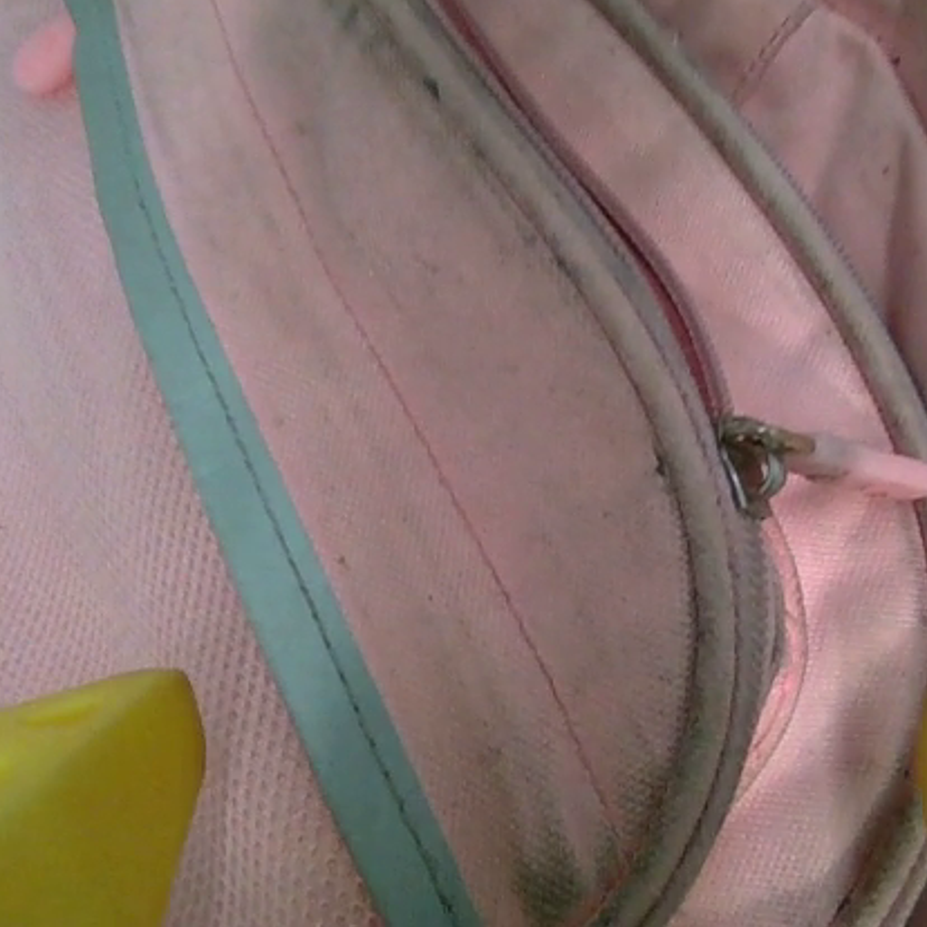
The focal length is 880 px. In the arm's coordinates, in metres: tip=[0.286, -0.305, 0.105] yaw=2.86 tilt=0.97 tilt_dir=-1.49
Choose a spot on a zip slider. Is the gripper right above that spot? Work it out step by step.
Zip slider: at (751, 462)
Going straight down, the gripper lands at: (582, 727)
Gap right in the picture ≈ 0.022 m
Gap up in the picture ≈ 0.029 m
Picture right, in the arm's axes = (cos(yaw), sin(yaw)) = (cos(2.86), sin(2.86)) = (-0.961, 0.278)
Picture up, in the arm's axes = (-sin(yaw), cos(yaw)) = (-0.278, -0.961)
Move = gap right × picture right + gap up × picture up = 0.022 × (-0.961, 0.278) + 0.029 × (-0.278, -0.961) = (-0.029, -0.022) m
Goal = tip + move = (0.286, -0.305) + (-0.029, -0.022) = (0.257, -0.327) m
Distance to move = √((-0.029)² + (-0.022)²) = 0.036 m
Lined up (within 0.02 m)? 0.036 ≥ 0.02, so no
